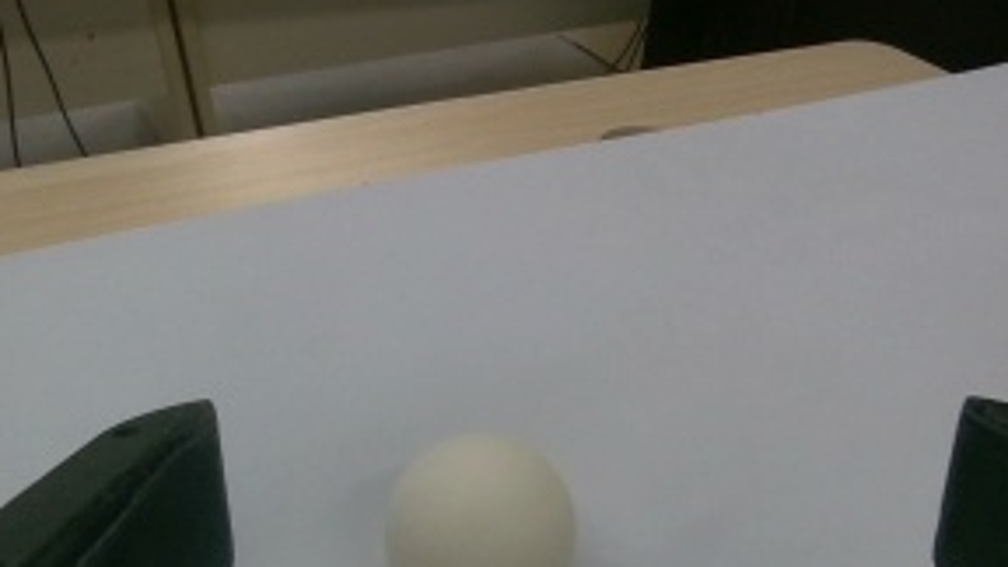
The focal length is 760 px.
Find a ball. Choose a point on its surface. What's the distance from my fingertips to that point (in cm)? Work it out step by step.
Where the fingertips would meet: pixel (568, 432), depth ≈ 11.4 cm
Ball: pixel (484, 530), depth ≈ 14.5 cm
Forward = object depth − fingertip depth = 14.5 − 11.4 = 3.1 cm
Right of the fingertips ≈ -1.3 cm
Down from the fingertips ≈ 2.1 cm
Straight-line distance = √(forward² + right² + down²) = √(3.1² + (-1.3)² + 2.1²) = 4.0 cm
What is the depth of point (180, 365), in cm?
21.6
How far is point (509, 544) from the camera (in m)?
0.15
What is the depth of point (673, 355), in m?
0.23
